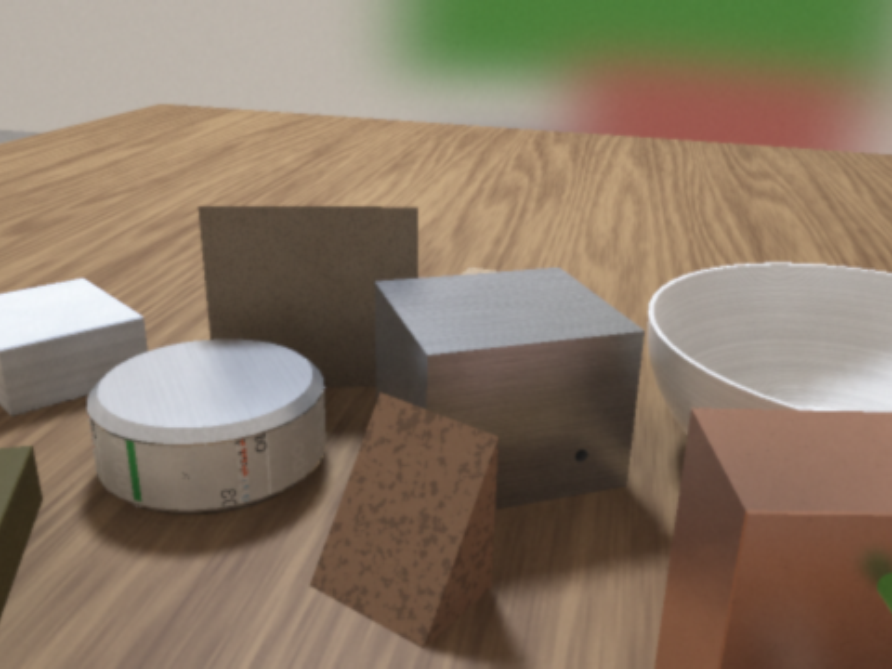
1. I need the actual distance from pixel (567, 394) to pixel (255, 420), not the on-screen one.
11 centimeters
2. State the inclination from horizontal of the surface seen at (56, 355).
90°
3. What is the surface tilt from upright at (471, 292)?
90°
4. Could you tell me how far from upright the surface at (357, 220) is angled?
0°
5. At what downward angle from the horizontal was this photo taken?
23°
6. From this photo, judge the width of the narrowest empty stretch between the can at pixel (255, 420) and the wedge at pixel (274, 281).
2 centimeters
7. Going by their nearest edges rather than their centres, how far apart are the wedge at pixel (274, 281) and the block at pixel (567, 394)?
3 centimeters
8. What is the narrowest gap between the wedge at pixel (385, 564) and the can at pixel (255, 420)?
4 centimeters
